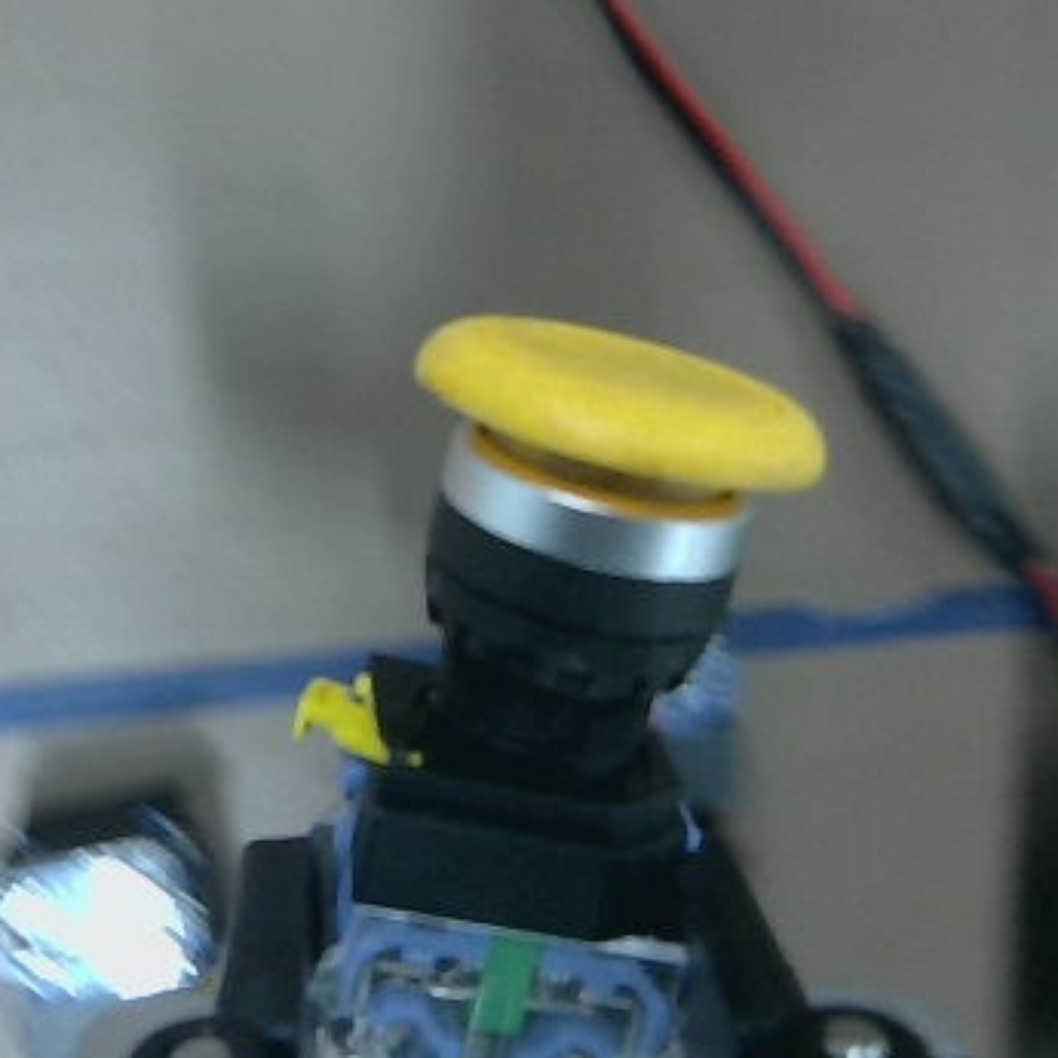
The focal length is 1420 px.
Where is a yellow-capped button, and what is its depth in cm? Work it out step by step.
Position in the image: (602, 400)
Edges: (422, 355), (823, 455)
Span in the image = √((823 − 422)² + (455 − 355)²) = 413 px
Actual span ≈ 3.9 cm
Distance = focal length × actual span ÷ span in the image = 1420 × 3.9 ÷ 413 = 13.4 cm
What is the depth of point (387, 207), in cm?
25.3
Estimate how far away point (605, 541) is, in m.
0.126
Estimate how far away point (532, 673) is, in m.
0.131
